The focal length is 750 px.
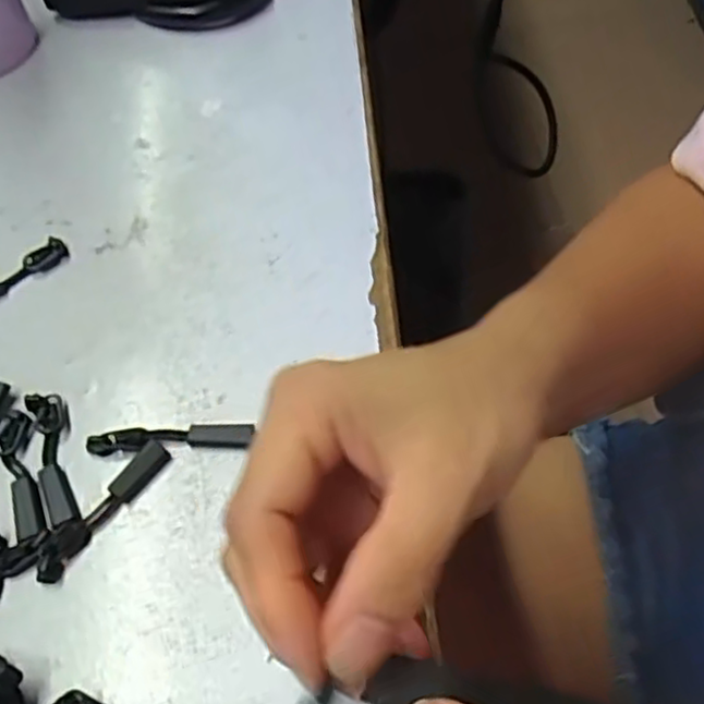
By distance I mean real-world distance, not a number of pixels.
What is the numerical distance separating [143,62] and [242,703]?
31.9 centimetres

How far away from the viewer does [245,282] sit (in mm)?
315

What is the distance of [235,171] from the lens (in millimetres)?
352

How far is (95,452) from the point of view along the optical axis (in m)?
0.27

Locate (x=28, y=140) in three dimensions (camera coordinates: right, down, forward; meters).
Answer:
(-0.156, -0.102, 0.368)

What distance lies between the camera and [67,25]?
41.6cm

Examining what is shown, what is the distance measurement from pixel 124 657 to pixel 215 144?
0.768ft

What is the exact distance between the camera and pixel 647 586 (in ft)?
1.15

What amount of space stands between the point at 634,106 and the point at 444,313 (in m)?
1.31

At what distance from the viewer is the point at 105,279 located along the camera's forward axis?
320 millimetres

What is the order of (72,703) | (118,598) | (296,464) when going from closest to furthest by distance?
(296,464) → (72,703) → (118,598)

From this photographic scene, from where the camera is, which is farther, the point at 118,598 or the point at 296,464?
the point at 118,598

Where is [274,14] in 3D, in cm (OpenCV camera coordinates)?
(-4.2, -18.3, 41.8)

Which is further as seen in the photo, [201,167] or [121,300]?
[201,167]

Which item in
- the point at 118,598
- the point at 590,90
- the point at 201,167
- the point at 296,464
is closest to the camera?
the point at 296,464

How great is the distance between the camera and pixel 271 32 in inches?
16.19

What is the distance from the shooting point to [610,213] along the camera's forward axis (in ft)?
1.06

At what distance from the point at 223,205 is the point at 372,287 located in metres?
0.08

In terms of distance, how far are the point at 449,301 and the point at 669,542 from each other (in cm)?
41.8

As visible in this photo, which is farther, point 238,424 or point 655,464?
point 655,464

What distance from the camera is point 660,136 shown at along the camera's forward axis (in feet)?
5.83

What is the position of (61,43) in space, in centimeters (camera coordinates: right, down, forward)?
(-15.5, -16.5, 41.1)

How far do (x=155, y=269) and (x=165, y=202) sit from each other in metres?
0.04
